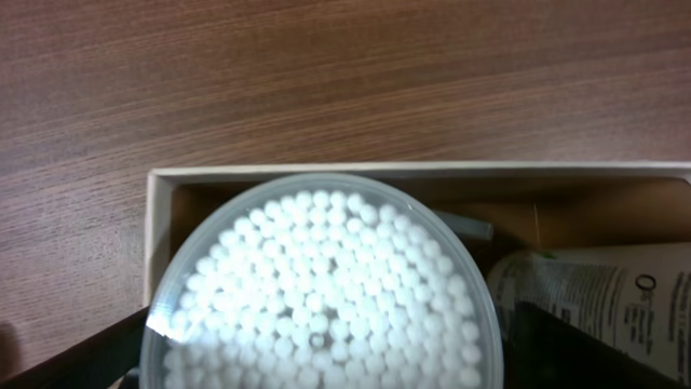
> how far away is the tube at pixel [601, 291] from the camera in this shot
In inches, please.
Around 4.4 inches
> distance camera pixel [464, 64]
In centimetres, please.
Around 22.6 centimetres
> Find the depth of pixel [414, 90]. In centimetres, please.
Around 22.1 centimetres
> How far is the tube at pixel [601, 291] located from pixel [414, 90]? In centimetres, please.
Around 15.2 centimetres
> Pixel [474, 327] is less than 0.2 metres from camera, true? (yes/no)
Yes
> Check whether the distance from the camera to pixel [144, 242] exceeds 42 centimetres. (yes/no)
No
